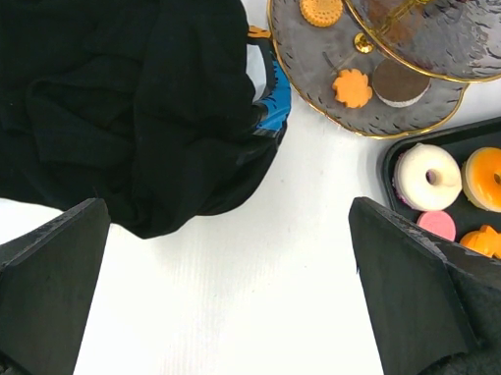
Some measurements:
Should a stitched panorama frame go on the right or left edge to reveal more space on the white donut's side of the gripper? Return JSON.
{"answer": "right"}
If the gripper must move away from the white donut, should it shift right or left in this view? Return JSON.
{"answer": "left"}
